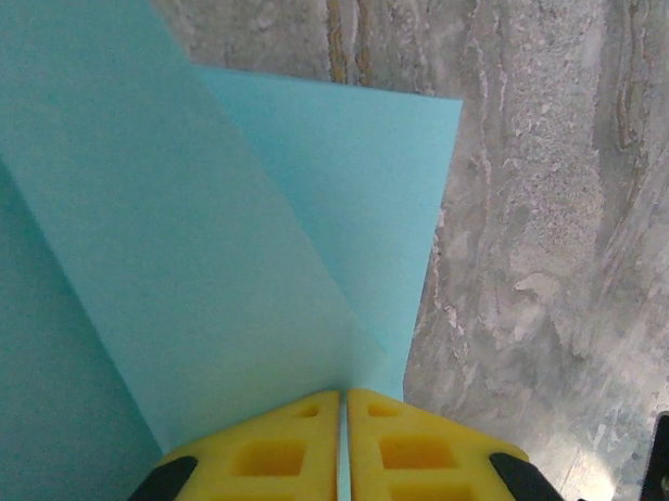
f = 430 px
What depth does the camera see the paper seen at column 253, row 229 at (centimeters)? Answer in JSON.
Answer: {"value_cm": 6.6}
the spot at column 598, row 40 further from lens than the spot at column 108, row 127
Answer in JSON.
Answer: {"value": true}
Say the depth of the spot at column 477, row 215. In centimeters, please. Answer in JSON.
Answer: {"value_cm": 11.1}
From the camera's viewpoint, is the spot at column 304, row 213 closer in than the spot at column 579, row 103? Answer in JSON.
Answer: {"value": true}
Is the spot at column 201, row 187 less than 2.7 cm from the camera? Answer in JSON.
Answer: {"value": false}
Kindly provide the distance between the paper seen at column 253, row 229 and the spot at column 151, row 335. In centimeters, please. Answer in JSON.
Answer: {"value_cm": 2.1}
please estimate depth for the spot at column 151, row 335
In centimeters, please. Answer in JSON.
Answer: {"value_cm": 6.1}
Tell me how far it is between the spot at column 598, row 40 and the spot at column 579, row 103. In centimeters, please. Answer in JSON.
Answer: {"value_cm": 1.8}
